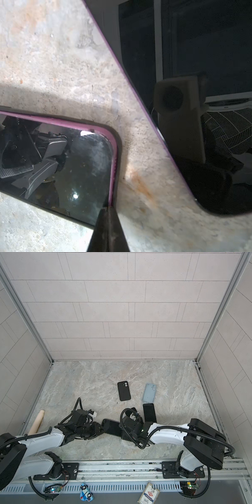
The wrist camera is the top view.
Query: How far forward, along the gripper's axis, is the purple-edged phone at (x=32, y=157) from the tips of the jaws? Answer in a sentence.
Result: The gripper's remaining advance to be level with the purple-edged phone at (x=32, y=157) is 0.030m.
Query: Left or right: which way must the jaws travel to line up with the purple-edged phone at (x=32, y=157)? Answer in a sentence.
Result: Relative to the end effector, the purple-edged phone at (x=32, y=157) falls on the left.
